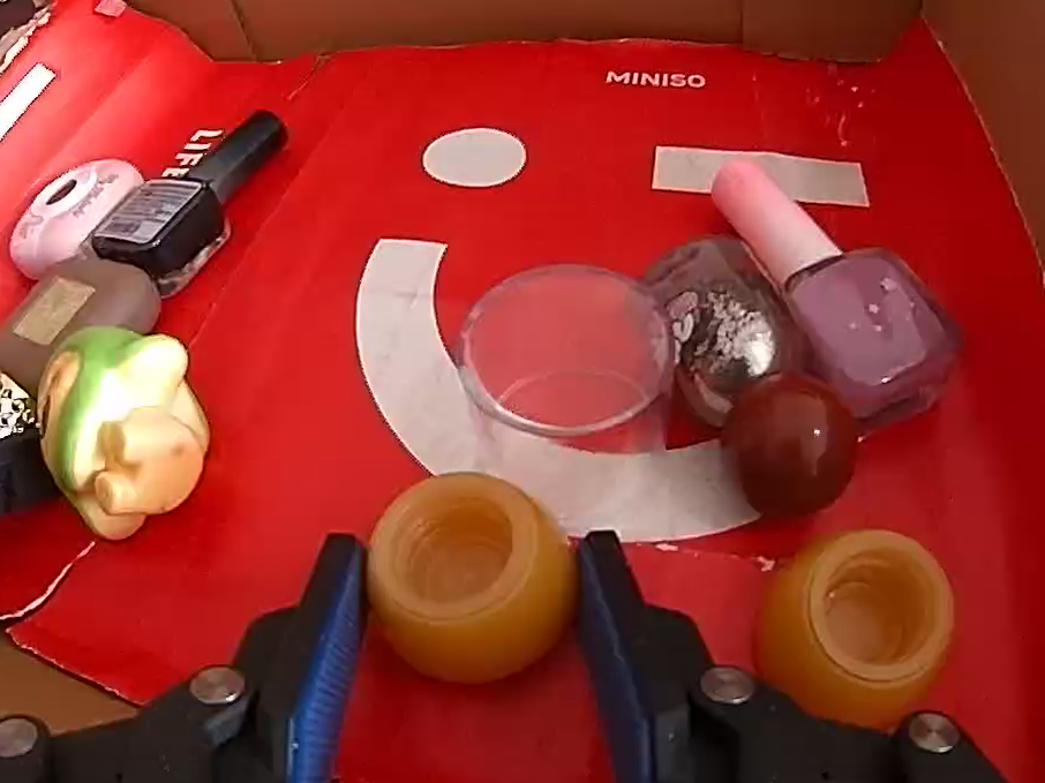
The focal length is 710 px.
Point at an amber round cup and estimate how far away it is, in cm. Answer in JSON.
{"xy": [472, 576], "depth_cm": 11.2}
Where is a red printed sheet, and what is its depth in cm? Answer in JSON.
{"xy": [559, 115], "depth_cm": 22.5}
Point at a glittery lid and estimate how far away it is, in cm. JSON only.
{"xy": [721, 325], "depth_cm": 12.7}
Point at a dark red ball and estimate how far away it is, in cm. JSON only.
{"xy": [790, 441], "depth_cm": 11.5}
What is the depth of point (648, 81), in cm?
22.9
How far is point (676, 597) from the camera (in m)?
0.124
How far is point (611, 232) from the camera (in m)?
0.186
